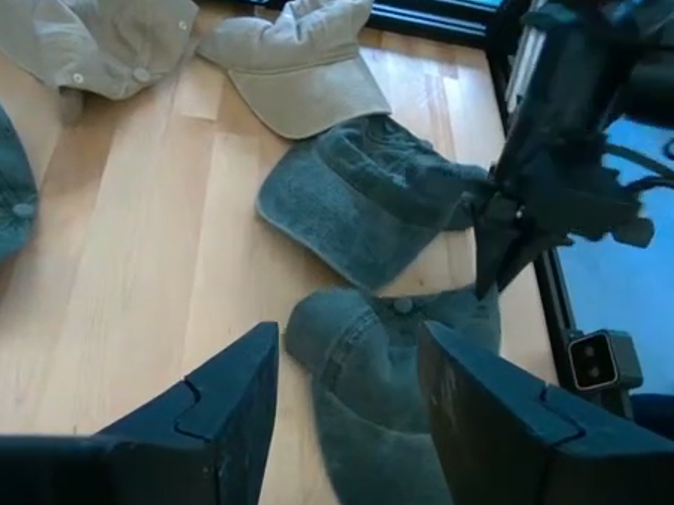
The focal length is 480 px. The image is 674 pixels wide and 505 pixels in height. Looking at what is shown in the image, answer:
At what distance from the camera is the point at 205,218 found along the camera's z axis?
0.435 metres

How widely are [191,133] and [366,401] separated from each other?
310 mm

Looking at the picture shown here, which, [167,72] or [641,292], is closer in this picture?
[167,72]

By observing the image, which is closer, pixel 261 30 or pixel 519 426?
pixel 519 426

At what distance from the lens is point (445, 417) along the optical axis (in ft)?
0.286

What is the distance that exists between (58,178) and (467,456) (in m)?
0.444

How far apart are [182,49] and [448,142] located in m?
0.307

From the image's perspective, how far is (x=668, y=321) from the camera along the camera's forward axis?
166.6 cm

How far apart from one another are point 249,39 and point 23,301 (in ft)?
1.102

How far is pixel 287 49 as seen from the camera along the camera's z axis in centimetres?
49.4

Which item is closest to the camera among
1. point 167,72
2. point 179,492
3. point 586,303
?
point 179,492

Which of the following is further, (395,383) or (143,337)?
(143,337)

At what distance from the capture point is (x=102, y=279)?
38.4 cm

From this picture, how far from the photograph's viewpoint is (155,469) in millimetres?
40

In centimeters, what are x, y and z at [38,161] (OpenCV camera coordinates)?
(-27.1, -8.3, 41.7)

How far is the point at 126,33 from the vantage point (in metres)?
0.474

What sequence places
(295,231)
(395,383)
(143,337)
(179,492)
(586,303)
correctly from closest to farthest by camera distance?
(179,492)
(395,383)
(143,337)
(295,231)
(586,303)

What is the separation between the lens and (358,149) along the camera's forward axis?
46.6 centimetres

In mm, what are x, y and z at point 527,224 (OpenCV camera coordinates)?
(138, -21, 363)

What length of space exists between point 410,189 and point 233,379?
388 millimetres

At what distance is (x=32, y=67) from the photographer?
442 mm

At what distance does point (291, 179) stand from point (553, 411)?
1.314 feet

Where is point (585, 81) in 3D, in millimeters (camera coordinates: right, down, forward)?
(157, -109, 318)
